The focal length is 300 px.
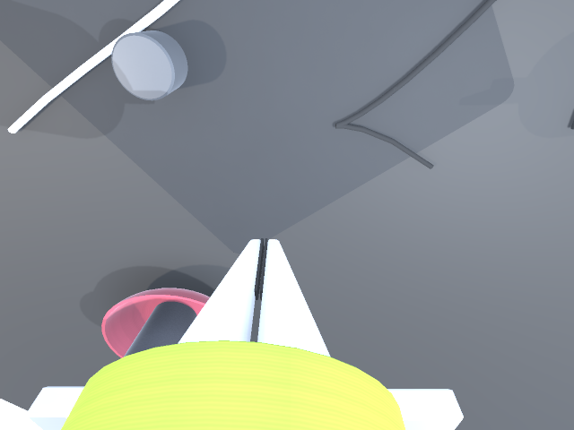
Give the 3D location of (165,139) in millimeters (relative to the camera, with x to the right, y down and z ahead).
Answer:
(-89, -55, 217)

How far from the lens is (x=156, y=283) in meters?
0.304

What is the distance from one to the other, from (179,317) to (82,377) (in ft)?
0.806

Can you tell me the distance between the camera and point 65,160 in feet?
0.749

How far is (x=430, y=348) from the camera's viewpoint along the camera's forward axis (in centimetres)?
36.1

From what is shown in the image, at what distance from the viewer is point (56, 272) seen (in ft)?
0.974

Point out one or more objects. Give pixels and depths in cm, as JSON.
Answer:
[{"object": "cylinder", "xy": [149, 64], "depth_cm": 16.4}]

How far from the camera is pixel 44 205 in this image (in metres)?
0.252

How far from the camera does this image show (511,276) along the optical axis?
11.46 inches

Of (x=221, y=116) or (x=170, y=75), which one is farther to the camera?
(x=221, y=116)

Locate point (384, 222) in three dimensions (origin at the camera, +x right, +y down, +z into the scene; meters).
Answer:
(0.084, 0.007, 0.257)

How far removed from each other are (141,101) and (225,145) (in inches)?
2.45

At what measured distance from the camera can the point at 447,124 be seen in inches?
8.21

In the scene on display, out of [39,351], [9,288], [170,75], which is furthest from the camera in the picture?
[39,351]

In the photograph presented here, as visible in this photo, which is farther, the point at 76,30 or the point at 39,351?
the point at 39,351

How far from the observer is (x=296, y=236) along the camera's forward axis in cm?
26.7

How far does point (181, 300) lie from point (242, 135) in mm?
193

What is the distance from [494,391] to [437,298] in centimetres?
23.7
